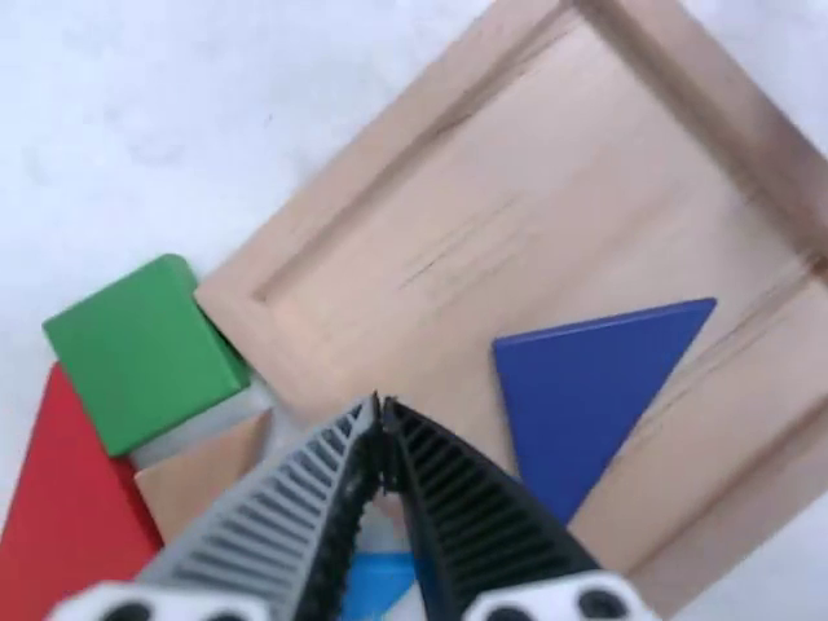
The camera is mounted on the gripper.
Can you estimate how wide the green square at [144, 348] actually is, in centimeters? 3
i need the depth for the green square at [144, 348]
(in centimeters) 13
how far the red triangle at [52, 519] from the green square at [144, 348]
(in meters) 0.05
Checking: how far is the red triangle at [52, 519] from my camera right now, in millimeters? 134
